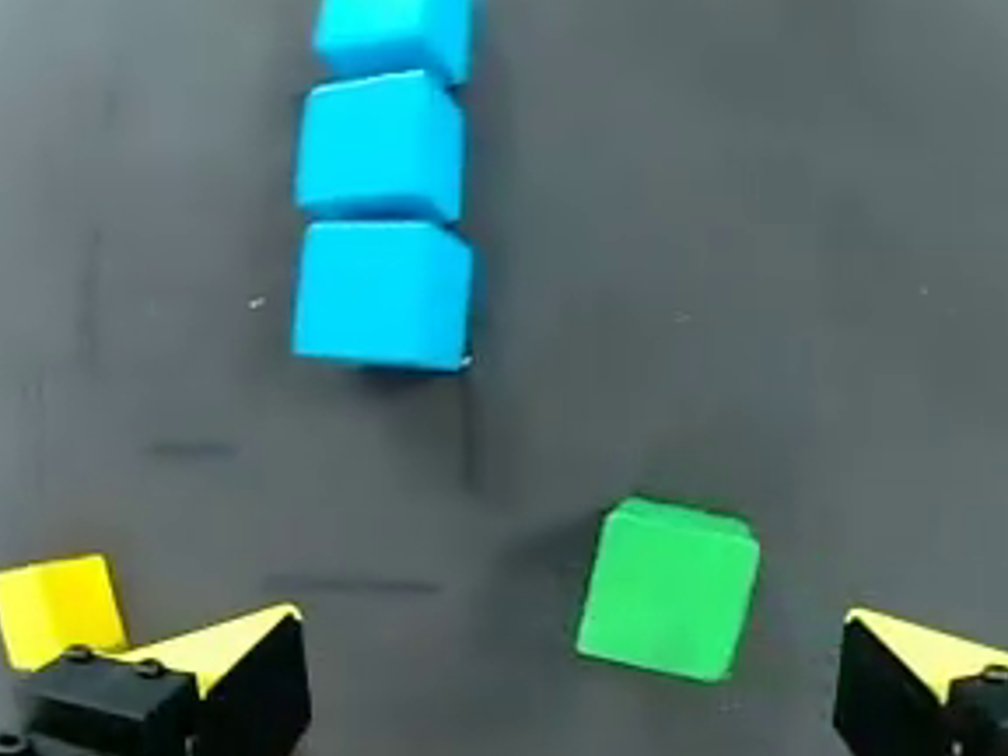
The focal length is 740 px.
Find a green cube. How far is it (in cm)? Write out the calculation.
Position in the image: (670, 589)
Edges: (589, 572), (750, 607)
Size in pixels = sqrt((750 - 589)**2 + (607 - 572)**2) = 165 px
True size ~ 3.2 cm
Depth = focal length * true size / size in pixels = 740 * 3.2 / 165 = 14.4 cm
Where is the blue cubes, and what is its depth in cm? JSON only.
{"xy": [379, 145], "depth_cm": 15.6}
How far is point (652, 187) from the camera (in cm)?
17.4
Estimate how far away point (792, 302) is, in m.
0.17
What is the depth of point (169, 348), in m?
0.20
